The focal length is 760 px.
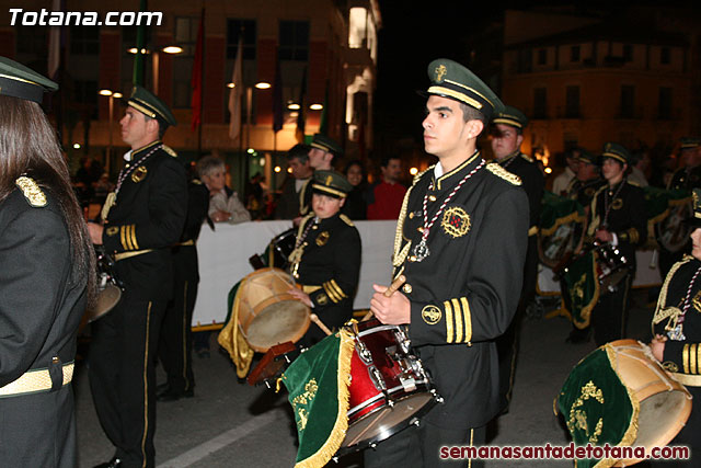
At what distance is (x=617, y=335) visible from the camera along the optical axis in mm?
7805

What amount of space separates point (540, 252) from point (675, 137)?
199 feet

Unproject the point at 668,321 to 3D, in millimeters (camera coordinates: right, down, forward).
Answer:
(1735, 478, 4121)

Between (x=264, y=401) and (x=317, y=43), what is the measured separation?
3115cm

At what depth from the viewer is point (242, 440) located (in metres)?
5.80

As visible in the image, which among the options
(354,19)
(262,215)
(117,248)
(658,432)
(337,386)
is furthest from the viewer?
(354,19)

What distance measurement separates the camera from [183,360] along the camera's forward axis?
7039mm

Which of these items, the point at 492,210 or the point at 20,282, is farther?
the point at 492,210

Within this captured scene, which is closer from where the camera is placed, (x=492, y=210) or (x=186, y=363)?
(x=492, y=210)

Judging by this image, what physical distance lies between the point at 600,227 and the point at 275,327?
4038mm

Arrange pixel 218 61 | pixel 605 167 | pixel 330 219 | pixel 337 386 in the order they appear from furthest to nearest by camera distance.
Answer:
pixel 218 61 > pixel 605 167 > pixel 330 219 > pixel 337 386

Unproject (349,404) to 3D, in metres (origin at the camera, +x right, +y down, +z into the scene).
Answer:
(0.00, 0.68, 3.02)

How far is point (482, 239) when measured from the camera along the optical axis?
10.1 feet

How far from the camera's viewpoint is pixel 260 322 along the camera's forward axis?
5.62 m

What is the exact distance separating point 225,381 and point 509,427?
288 cm

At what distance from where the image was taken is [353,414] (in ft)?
9.89

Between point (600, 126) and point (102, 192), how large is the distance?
54.4 meters

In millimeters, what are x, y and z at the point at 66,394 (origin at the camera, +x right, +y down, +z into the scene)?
(-987, 555, 2625)

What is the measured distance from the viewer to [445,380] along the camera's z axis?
10.5ft

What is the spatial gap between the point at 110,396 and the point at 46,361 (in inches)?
102

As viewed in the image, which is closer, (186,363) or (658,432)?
(658,432)

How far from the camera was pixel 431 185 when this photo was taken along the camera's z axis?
3441mm

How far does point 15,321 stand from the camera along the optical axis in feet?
7.48
